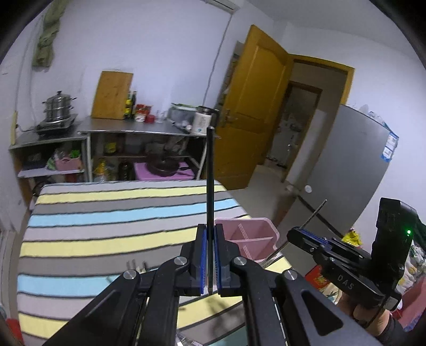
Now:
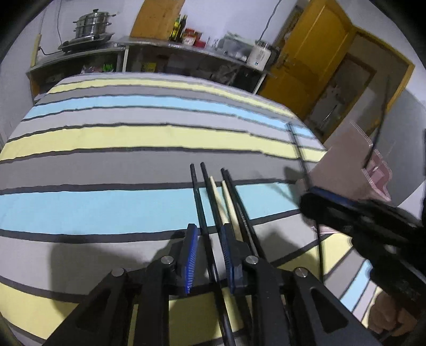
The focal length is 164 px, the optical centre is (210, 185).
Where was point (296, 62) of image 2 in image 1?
[238, 115]
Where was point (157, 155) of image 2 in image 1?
[112, 258]
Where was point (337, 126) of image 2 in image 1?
[295, 157]
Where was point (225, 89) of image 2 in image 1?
[158, 185]
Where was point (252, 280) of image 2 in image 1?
on the gripper
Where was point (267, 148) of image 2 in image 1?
[178, 238]
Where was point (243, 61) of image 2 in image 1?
[187, 131]
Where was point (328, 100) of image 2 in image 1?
[283, 133]
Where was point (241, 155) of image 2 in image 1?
[156, 249]
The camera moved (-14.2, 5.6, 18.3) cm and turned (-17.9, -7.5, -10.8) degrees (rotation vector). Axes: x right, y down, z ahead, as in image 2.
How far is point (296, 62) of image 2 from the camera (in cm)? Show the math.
Same point in image 1: (238, 115)
Lens distortion: too large to triangulate
Estimated depth ≈ 100.3 cm
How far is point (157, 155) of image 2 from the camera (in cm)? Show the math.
Same point in image 1: (112, 258)
Lens distortion: too large to triangulate
Estimated depth ≈ 17.8 cm
